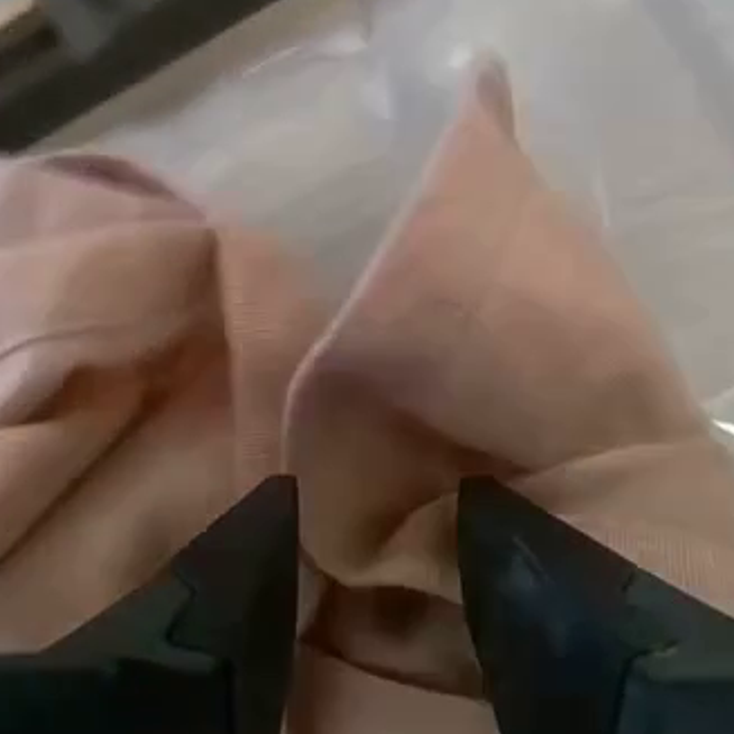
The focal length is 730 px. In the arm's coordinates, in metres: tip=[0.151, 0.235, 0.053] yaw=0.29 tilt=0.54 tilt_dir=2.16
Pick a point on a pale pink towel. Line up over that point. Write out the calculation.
Pale pink towel: at (102, 371)
Spot straight below the gripper: (390, 512)
Gap right in the image ≈ -0.050 m
Gap up in the image ≈ 0.025 m
Image right, in the arm's axes = (cos(yaw), sin(yaw)) = (cos(0.29), sin(0.29)) = (0.958, 0.286)
Image up, in the arm's axes = (-sin(yaw), cos(yaw)) = (-0.286, 0.958)
Move = gap right * image right + gap up * image up = -0.050 * (0.958, 0.286) + 0.025 * (-0.286, 0.958) = (-0.055, 0.010) m
New position = tip + move = (0.151, 0.235) + (-0.055, 0.010) = (0.096, 0.245) m
Distance to move = sqrt((-0.055)^2 + 0.010^2) = 0.056 m
Lined up before moving (within 0.02 m)? 0.056 >= 0.02, so no
